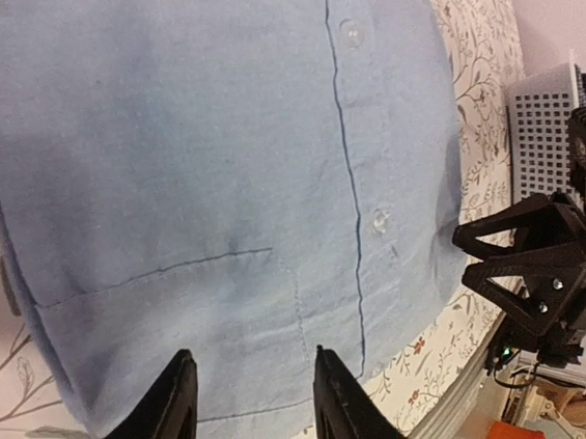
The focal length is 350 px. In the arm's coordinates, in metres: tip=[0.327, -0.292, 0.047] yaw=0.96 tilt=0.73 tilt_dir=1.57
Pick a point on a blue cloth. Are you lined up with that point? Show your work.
Blue cloth: pixel (203, 234)
Going straight down, the gripper lands at: (199, 322)
Gap right in the picture ~ 0.003 m
Gap up in the picture ~ 0.034 m
Picture right, in the arm's axes = (cos(yaw), sin(yaw)) = (cos(0.96), sin(0.96)) = (0.574, 0.819)
Picture up, in the arm's axes = (-sin(yaw), cos(yaw)) = (-0.819, 0.574)
Move = gap right * picture right + gap up * picture up = 0.003 * (0.574, 0.819) + 0.034 * (-0.819, 0.574) = (-0.026, 0.022) m
Target = tip + move = (0.327, -0.292) + (-0.026, 0.022) = (0.301, -0.270) m
Length of the move = sqrt((-0.026)**2 + 0.022**2) = 0.034 m
Lined up (within 0.02 m)? 0.034 >= 0.02, so no
